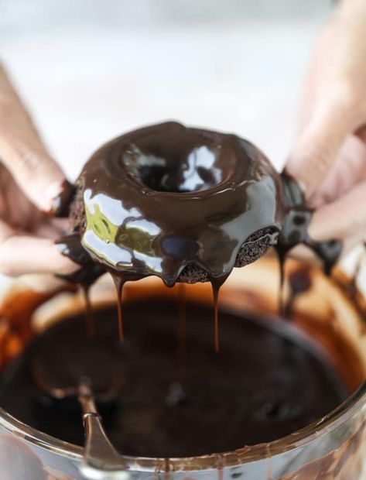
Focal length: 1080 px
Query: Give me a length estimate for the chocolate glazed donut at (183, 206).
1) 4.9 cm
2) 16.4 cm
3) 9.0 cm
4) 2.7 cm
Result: 3
